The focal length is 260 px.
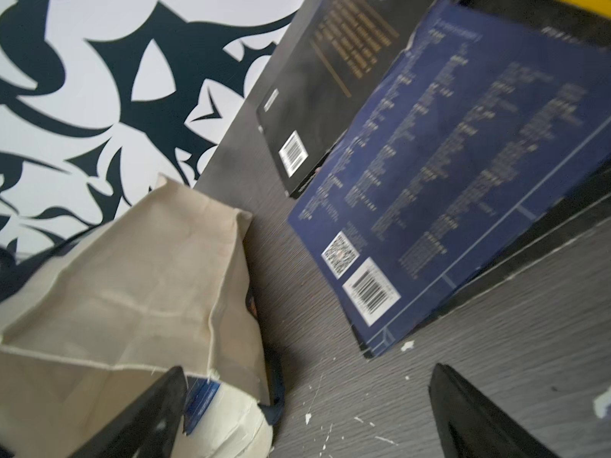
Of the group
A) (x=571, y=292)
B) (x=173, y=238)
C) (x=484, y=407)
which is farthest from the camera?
(x=173, y=238)

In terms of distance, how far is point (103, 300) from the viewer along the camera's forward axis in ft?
0.78

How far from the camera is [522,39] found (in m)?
0.13

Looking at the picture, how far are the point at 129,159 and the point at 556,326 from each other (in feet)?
2.41

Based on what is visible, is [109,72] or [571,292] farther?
[109,72]

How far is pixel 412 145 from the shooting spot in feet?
0.55

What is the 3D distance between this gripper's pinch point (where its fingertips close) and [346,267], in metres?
0.10

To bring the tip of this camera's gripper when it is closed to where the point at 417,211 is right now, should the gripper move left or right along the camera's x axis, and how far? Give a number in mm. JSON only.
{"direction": "right", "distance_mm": 66}

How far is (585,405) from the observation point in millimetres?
129

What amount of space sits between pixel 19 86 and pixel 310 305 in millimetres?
596

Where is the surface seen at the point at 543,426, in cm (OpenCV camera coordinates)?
(13.4, 10.4, 13.9)

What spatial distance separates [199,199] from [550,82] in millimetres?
364

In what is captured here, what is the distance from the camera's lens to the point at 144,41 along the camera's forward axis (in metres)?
0.45

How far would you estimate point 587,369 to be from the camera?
0.429 feet

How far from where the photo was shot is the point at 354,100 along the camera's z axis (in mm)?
217

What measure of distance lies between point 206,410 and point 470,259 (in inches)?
15.36

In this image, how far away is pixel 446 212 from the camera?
0.14 metres

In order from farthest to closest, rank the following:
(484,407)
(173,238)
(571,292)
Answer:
(173,238) > (571,292) > (484,407)

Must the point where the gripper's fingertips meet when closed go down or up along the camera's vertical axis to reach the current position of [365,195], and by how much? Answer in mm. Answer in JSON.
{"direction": "up", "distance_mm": 74}

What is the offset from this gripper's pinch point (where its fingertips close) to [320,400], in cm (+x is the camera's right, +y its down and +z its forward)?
(1.2, 10.9, 16.1)

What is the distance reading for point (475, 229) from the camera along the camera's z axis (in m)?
0.13

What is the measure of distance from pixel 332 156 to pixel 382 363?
170 mm

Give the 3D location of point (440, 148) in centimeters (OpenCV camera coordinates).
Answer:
(8.2, -4.6, 15.4)

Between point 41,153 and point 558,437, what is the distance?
825 mm

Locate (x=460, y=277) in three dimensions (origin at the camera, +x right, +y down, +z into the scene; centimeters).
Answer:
(8.4, 2.5, 13.5)

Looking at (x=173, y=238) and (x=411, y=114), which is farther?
(x=173, y=238)

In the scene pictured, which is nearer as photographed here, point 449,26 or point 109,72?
point 449,26
